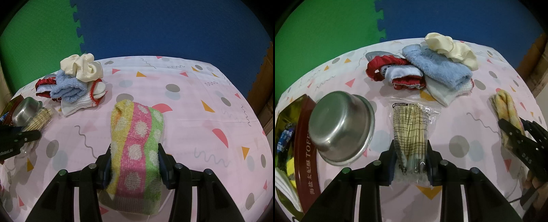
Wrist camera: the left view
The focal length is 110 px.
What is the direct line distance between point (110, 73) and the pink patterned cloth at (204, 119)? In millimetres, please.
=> 245mm.
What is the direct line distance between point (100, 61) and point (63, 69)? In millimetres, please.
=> 220mm.
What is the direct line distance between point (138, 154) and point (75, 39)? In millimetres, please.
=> 454mm.
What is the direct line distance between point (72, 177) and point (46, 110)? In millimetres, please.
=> 174mm.
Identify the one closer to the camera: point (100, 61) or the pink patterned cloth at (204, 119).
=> The pink patterned cloth at (204, 119).
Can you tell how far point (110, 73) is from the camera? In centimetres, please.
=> 25.7cm.
